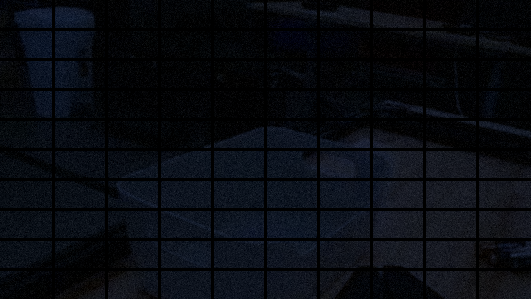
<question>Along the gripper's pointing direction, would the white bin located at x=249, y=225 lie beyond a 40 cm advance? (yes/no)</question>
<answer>no</answer>
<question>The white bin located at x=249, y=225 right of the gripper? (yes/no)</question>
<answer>no</answer>
